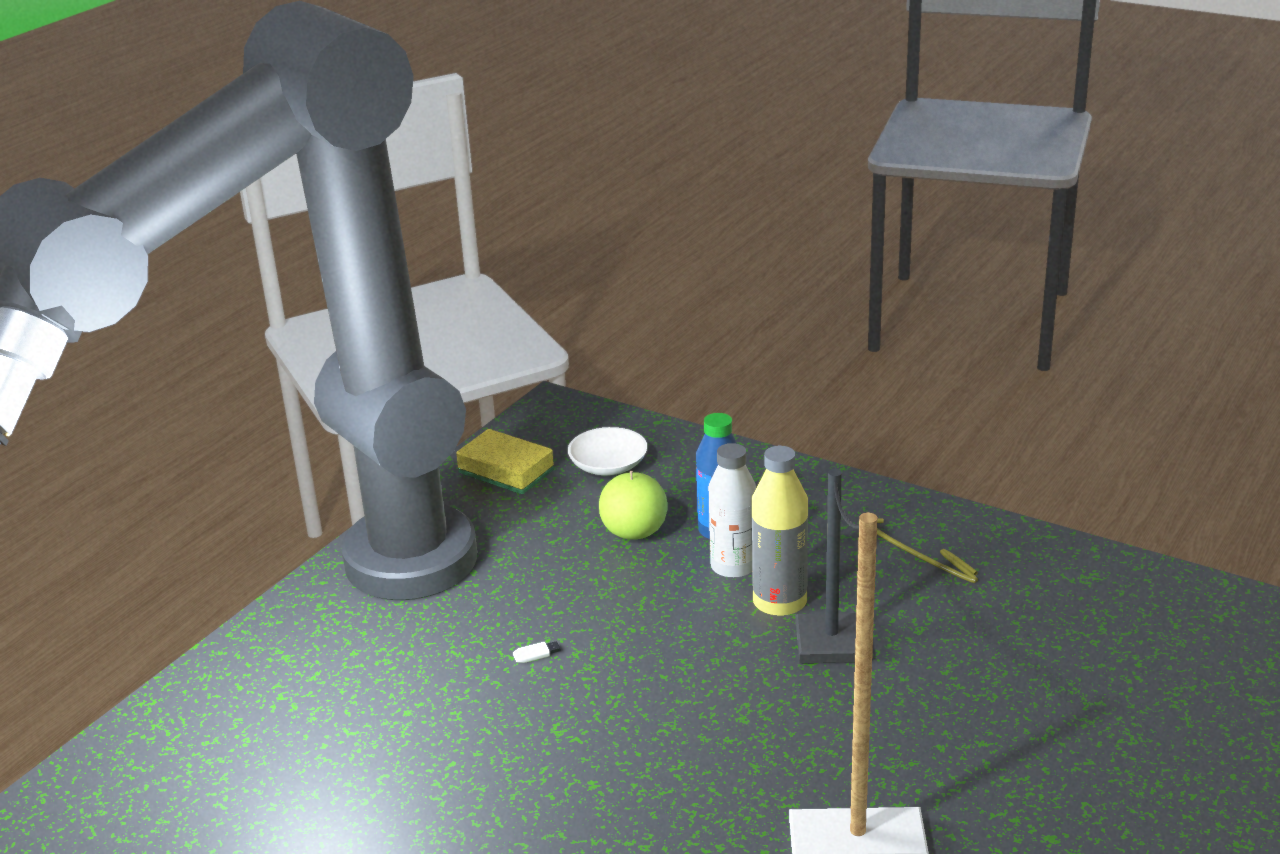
| depth at point (671, 593) | 1.72 m |
| depth to the bottle at (731, 513) | 1.70 m |
| nearer item, point (363, 421) vs the bowl at (607, 450) | point (363, 421) |
| camera range gap point (816, 241) over the sponge at (505, 461) | 2.36 m |
